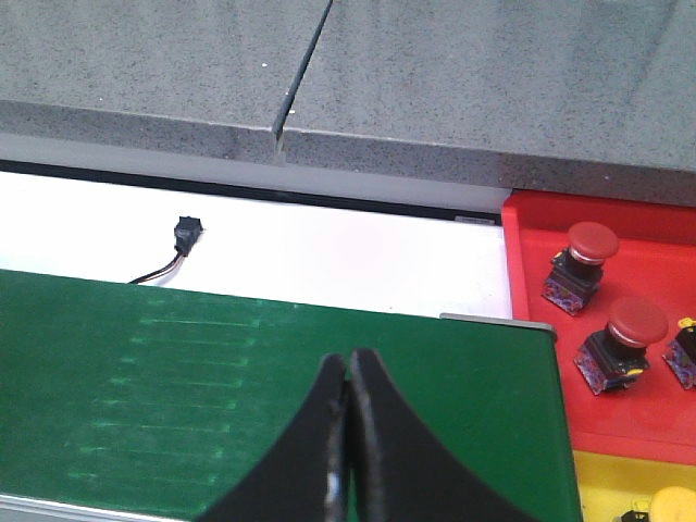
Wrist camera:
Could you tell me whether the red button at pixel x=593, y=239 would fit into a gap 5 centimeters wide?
yep
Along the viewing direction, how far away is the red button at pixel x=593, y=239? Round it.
about 40 centimeters
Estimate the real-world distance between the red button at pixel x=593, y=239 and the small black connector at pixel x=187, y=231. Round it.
about 34 centimeters
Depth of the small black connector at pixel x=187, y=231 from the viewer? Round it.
about 49 centimeters
